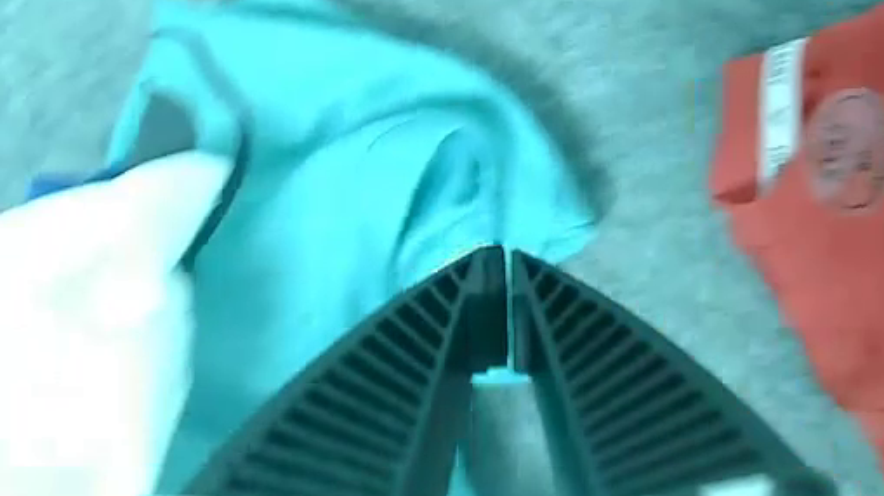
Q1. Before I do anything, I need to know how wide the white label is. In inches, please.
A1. 0.5

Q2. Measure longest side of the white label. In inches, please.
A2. 1.7

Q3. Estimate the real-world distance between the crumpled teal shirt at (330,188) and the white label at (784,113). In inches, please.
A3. 5.5

